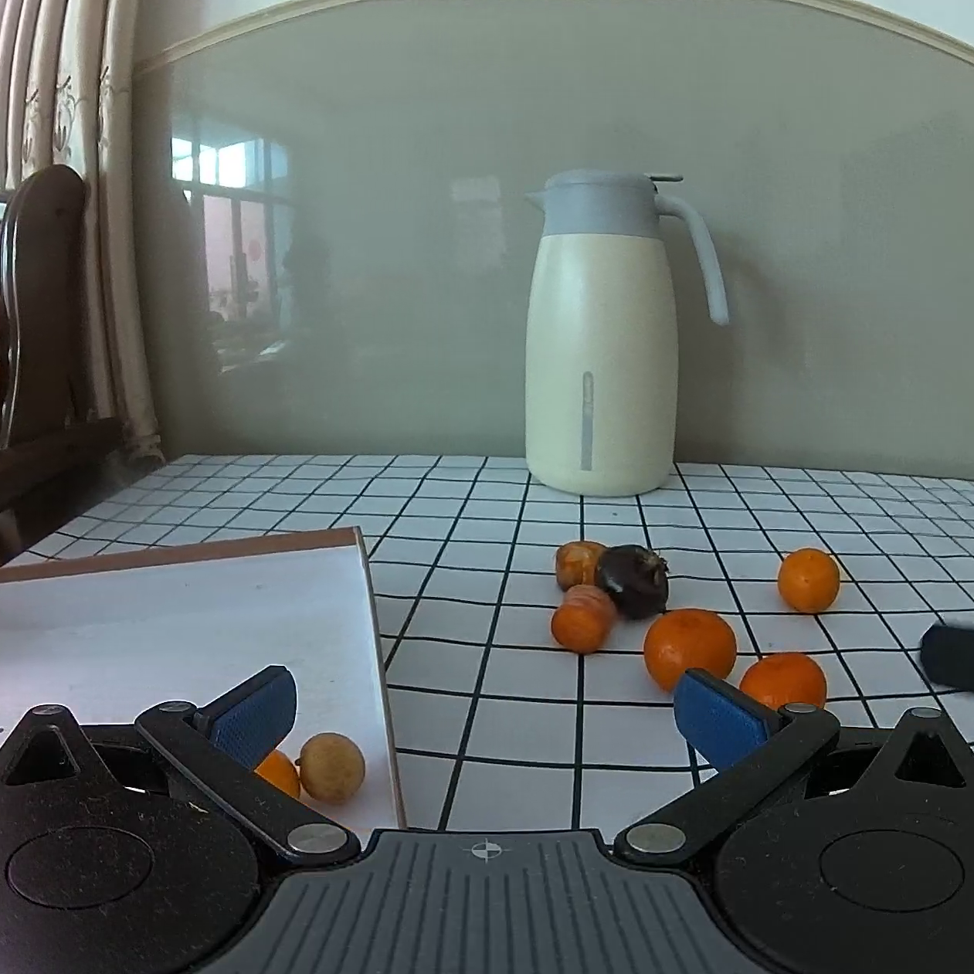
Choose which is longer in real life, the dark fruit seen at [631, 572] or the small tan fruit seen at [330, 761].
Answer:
the dark fruit
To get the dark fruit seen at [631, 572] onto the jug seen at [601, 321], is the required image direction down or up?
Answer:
up
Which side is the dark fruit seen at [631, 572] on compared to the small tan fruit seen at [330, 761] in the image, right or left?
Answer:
right
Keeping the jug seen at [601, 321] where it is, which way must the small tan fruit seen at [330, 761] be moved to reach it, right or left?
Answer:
right
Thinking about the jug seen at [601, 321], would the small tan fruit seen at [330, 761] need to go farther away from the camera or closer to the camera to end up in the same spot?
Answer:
farther
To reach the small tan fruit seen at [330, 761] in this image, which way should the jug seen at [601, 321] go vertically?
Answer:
down
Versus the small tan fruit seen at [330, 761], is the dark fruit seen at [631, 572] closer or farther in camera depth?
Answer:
farther
